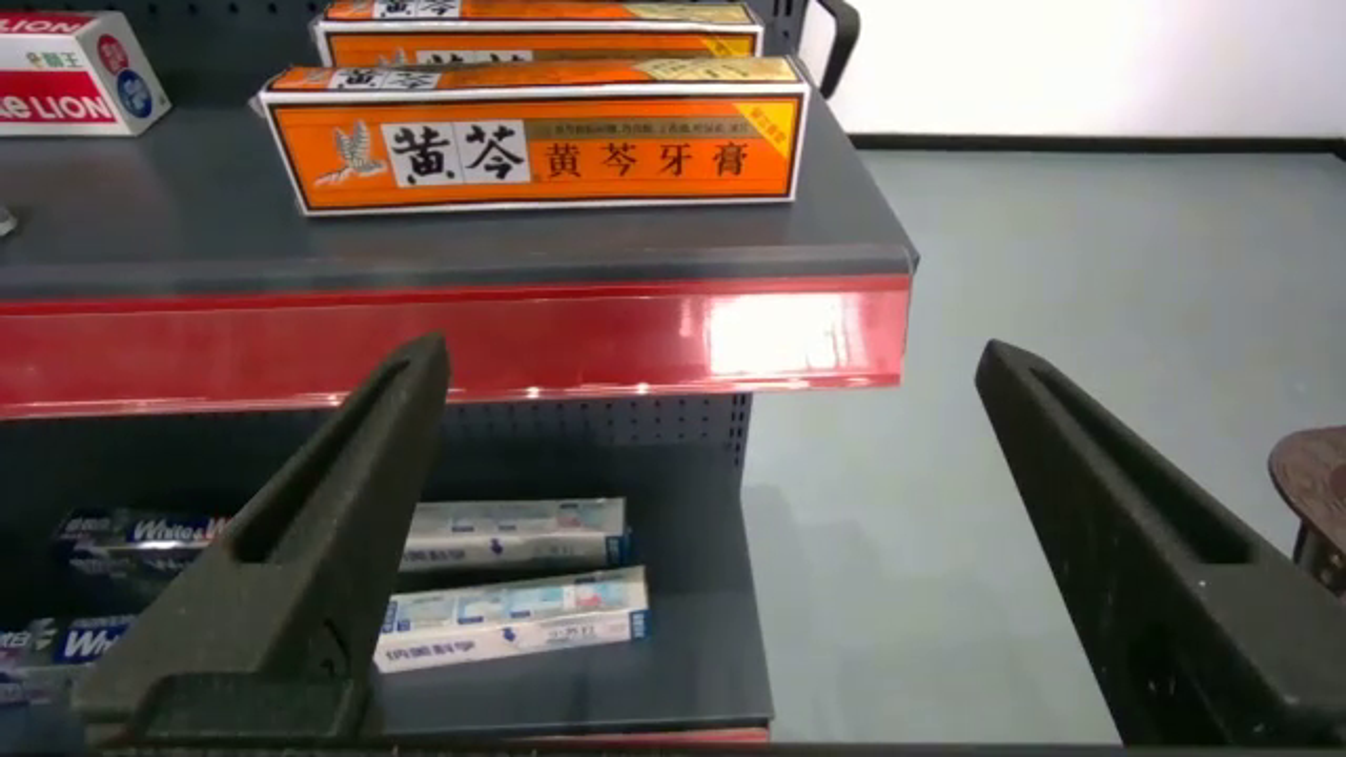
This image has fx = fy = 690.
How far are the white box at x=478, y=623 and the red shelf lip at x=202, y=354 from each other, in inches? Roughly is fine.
approximately 15 in
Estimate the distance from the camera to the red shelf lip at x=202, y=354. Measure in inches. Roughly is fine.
approximately 10 in
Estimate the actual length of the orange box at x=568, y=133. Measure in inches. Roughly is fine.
approximately 8 in
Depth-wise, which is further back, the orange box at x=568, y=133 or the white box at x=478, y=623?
the white box
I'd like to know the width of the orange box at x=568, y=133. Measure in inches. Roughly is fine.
approximately 2 in
